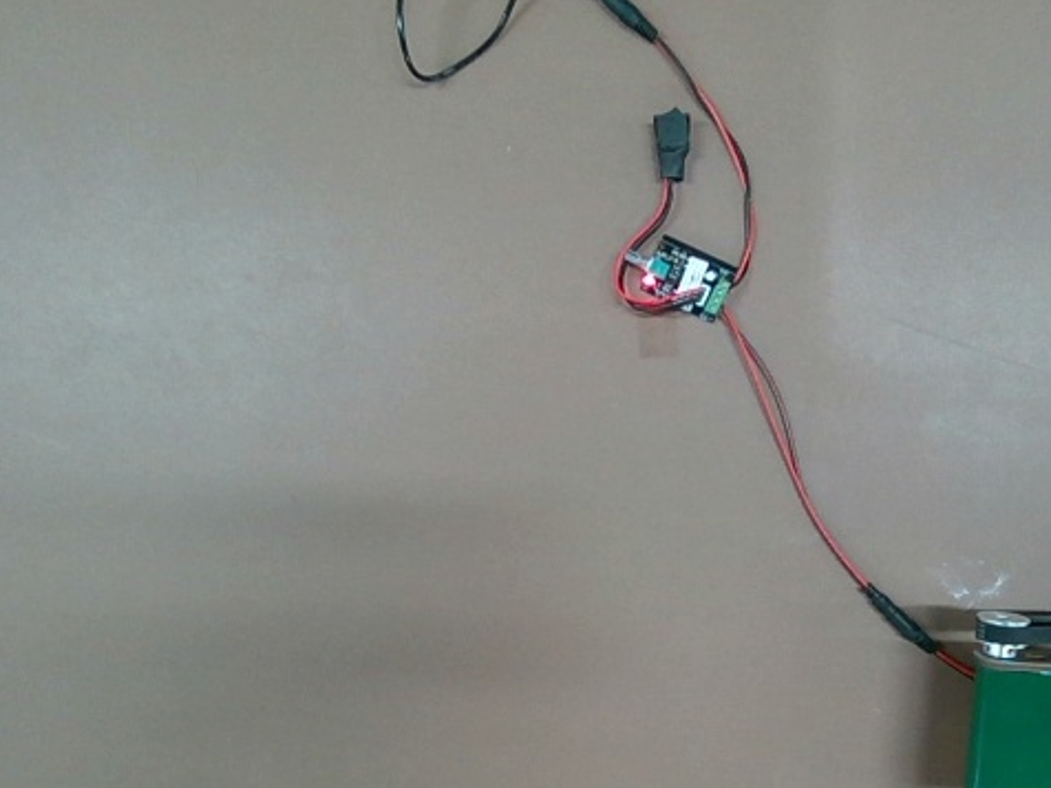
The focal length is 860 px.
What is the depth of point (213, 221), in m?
0.52
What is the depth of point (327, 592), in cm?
55.0
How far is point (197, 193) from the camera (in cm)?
51.8
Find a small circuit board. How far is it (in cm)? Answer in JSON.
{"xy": [681, 270], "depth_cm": 50.1}
